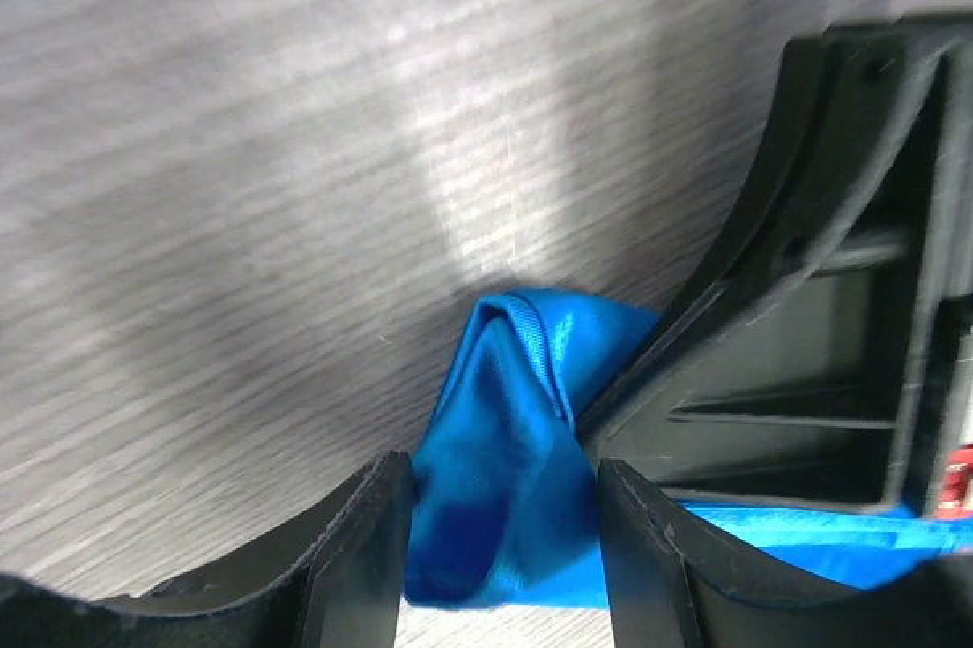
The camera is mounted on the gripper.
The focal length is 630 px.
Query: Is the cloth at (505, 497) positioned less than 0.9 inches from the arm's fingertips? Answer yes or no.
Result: Yes.
